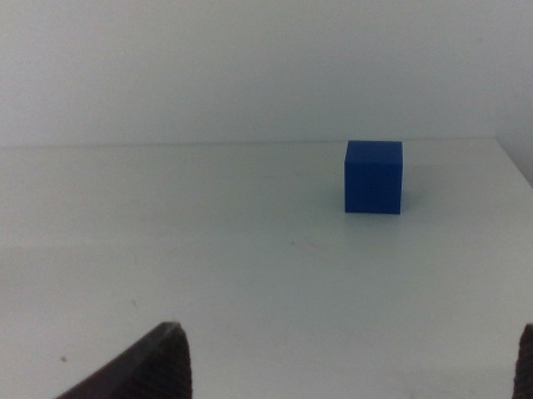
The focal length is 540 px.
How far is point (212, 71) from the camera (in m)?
0.615
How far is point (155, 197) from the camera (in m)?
0.531
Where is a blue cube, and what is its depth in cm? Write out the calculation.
Pixel: (373, 176)
Opposite edges: (373, 141), (373, 213)
Apparent span = 213 - 141 = 72 px
Actual span ≈ 6.8 cm
Distance from the camera = focal length × actual span / apparent span = 540 × 6.8 / 72 = 51.0 cm
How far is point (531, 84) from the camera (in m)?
0.614
